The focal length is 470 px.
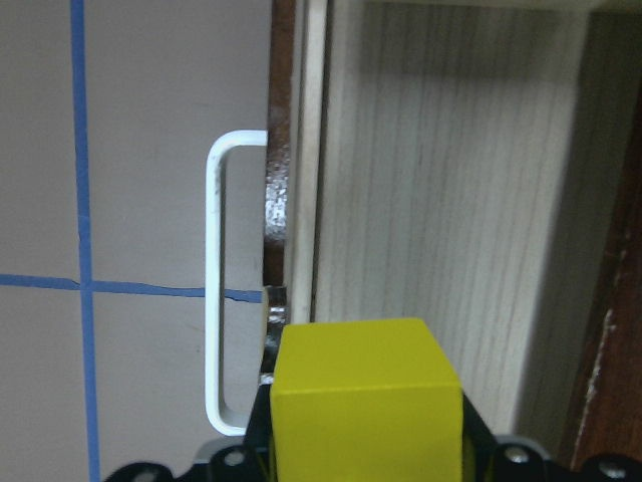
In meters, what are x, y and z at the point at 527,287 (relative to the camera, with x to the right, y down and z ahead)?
(0.119, 0.026, 0.273)

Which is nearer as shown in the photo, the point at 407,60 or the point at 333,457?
the point at 333,457

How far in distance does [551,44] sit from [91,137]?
0.328 meters

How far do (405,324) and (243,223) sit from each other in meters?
0.251

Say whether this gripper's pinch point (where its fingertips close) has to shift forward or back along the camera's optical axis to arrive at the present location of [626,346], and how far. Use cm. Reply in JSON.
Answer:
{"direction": "forward", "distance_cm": 2.7}

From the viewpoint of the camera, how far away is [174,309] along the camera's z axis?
40.4 centimetres

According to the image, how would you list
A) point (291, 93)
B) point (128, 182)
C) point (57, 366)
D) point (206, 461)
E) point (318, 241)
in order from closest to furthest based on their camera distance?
point (206, 461)
point (291, 93)
point (318, 241)
point (128, 182)
point (57, 366)

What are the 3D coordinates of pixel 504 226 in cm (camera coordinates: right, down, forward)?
(10.2, -0.9, 26.4)

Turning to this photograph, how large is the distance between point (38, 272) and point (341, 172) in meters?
0.293

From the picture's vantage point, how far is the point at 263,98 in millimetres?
365

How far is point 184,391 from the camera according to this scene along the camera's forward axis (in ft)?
1.384

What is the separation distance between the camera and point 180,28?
0.352 m

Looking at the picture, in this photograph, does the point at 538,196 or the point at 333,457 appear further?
the point at 538,196

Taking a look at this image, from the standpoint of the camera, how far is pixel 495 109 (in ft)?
0.821

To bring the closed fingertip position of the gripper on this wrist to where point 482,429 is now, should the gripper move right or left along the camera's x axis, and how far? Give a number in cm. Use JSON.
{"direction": "right", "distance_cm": 3.0}

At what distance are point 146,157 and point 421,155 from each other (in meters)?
0.229

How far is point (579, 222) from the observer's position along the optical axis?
0.867 feet

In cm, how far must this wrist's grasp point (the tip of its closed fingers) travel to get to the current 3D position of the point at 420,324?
3.6

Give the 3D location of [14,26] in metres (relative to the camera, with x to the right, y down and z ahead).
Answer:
(-0.234, -0.163, 0.349)

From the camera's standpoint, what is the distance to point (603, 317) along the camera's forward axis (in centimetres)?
18.7

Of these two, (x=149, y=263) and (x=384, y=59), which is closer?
(x=384, y=59)

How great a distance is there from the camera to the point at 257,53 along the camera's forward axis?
35.7 centimetres

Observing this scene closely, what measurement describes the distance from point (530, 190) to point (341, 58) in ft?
0.415

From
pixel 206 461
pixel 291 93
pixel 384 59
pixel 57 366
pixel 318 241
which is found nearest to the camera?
pixel 206 461

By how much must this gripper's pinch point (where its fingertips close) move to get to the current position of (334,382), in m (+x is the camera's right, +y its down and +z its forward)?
(-0.010, -0.020, -0.034)

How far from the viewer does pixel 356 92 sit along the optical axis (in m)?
0.248

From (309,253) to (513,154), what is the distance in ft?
0.413
